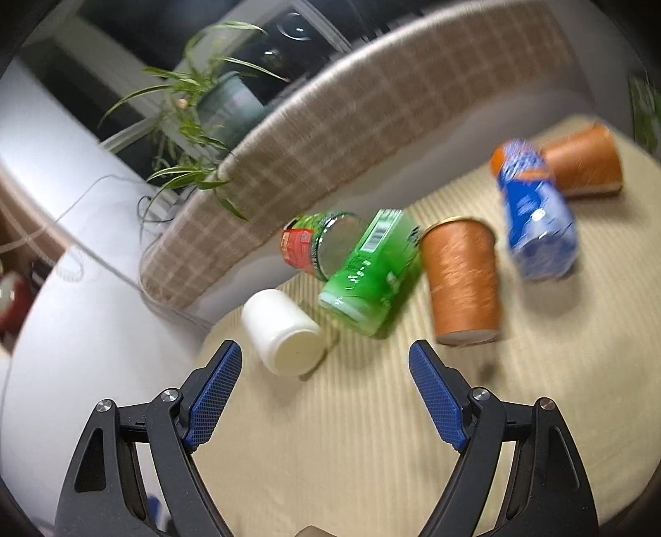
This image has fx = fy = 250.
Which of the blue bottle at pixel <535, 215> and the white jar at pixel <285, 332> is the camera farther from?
the white jar

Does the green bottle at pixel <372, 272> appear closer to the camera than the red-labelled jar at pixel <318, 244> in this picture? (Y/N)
Y

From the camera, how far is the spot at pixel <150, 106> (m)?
0.710 m

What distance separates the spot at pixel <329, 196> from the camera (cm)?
34.8 cm

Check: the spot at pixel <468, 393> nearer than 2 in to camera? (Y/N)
N

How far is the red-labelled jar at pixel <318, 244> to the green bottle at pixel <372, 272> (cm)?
6.7 cm

